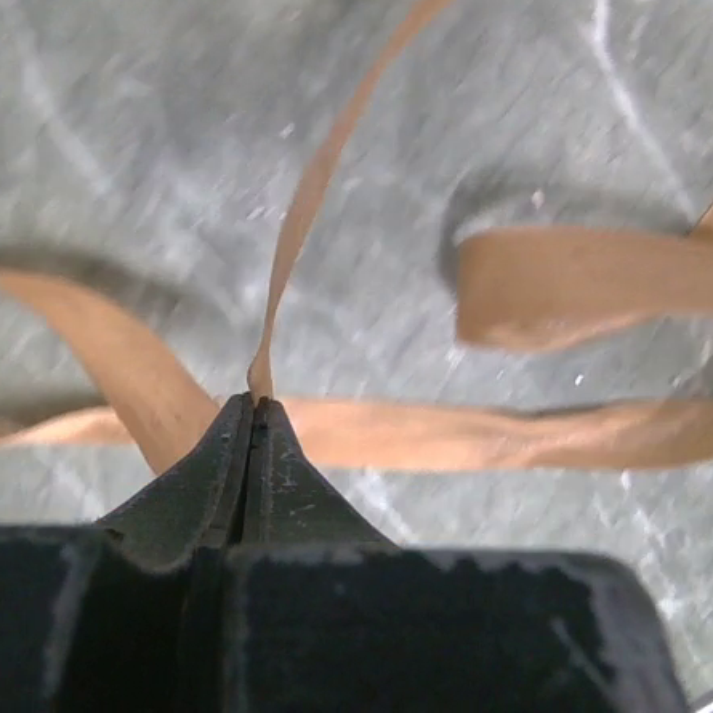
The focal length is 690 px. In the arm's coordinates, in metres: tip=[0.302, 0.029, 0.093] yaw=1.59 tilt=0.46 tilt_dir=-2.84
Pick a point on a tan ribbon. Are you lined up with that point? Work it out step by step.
Tan ribbon: at (556, 284)
Spot straight below the gripper: (306, 279)
Offset right in the image ≈ 0.074 m
Offset up in the image ≈ 0.007 m
Image right, in the arm's axes = (cos(yaw), sin(yaw)) = (cos(1.59), sin(1.59)) = (-0.019, 1.000)
Image up, in the arm's axes = (-sin(yaw), cos(yaw)) = (-1.000, -0.019)
Move = offset right × image right + offset up × image up = 0.074 × (-0.019, 1.000) + 0.007 × (-1.000, -0.019) = (-0.008, 0.074) m
New position = tip + move = (0.302, 0.029) + (-0.008, 0.074) = (0.294, 0.103) m
Length of the move = √((-0.008)² + 0.074²) = 0.074 m
Lined up (within 0.02 m)? 0.074 ≥ 0.02, so no
